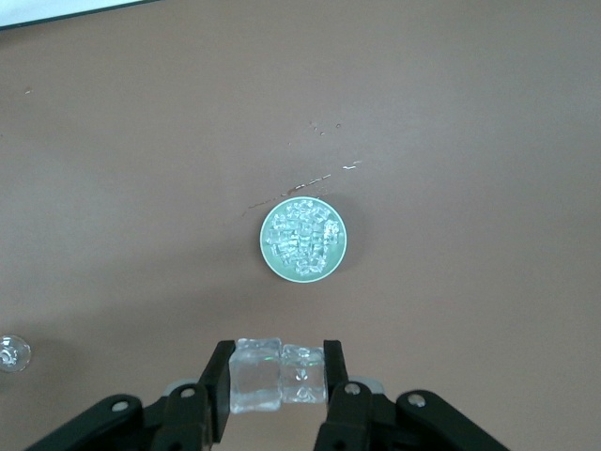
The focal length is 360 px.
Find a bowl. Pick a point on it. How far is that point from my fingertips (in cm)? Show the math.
Where the fingertips would meet: at (278, 359), depth ≈ 16.4 cm
Bowl: at (303, 241), depth ≈ 58.9 cm
Ahead = object depth − fingertip depth = 58.9 − 16.4 = 42.5 cm
Right of the fingertips ≈ 1.3 cm
Down from the fingertips ≈ -3.7 cm
Distance = √(ahead² + right² + down²) = √(42.5² + 1.3² + (-3.7)²) = 42.7 cm
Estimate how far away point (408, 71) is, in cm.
58.6
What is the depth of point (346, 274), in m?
0.623
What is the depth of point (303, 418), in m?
0.650
